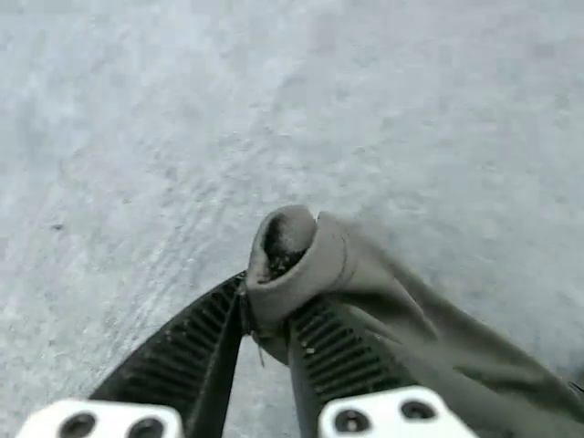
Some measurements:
Operator: i need the depth for the surface at (431, 49)
Robot: Roughly 0.33 m.
Operator: Estimate the distance that separates the surface at (476, 15) and the surface at (152, 351).
Robot: Roughly 0.36 m.
Operator: Which is nearer to the camera, would you say: the surface at (281, 113) or the surface at (160, 422)?
Robot: The surface at (160, 422).
Operator: How far is the surface at (255, 88) from me, looking through this camera?
Robot: Roughly 0.31 m.
Operator: how much farther is the surface at (13, 114) compared to the surface at (152, 351)
Robot: Roughly 0.20 m.
Operator: The surface at (476, 15) — depth?
Robot: Roughly 0.33 m.
Operator: How far apart, point to point, are the surface at (160, 422) and the surface at (431, 49)?
Robot: Roughly 0.33 m.
Operator: I'd like to know the distance between the surface at (281, 113) and the surface at (255, 88).
Robot: Roughly 0.03 m.
